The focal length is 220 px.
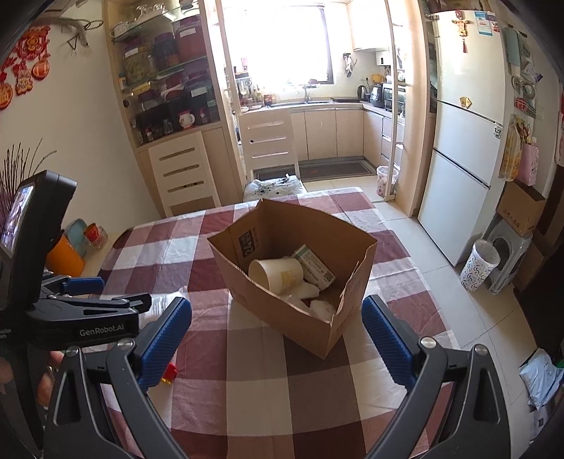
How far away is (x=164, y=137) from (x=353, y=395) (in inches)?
58.31

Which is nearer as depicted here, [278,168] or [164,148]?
[164,148]

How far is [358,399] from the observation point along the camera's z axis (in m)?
0.252

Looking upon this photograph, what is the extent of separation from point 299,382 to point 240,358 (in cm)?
11.2

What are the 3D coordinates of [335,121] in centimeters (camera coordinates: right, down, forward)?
(69.1, -136.2, 226.0)

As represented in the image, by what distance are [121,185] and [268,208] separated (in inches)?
44.37

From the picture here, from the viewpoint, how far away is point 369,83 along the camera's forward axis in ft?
7.469

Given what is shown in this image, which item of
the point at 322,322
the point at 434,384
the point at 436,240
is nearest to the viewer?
the point at 434,384

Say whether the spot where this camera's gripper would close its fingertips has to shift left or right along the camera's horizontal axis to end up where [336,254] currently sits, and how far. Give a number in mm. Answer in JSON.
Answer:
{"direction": "right", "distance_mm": 104}

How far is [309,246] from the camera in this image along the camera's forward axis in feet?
1.351

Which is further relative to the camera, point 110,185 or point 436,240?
point 436,240

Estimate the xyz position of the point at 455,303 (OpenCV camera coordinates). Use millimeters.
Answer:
(1117, 424, 965)

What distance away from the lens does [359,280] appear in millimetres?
288

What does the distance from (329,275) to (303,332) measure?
14.7 centimetres

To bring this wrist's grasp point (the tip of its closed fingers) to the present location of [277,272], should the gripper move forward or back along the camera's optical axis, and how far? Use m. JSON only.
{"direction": "forward", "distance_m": 0.213}

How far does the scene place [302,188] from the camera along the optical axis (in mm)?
1380

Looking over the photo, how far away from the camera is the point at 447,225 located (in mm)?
1184

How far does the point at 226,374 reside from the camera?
12.36 inches

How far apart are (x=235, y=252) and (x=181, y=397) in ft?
0.963

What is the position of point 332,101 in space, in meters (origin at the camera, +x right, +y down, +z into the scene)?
(0.716, -1.722, 2.324)

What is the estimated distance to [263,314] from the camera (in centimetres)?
35.3

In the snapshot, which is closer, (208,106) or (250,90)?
(208,106)

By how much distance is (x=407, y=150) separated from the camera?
1.423 m

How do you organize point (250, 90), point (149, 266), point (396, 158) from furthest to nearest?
point (250, 90), point (396, 158), point (149, 266)

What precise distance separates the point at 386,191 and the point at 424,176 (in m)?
0.461

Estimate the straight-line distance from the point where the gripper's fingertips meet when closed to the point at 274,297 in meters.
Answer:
0.126

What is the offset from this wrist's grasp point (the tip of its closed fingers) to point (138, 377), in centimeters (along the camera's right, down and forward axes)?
(-5.3, 1.6, -7.3)
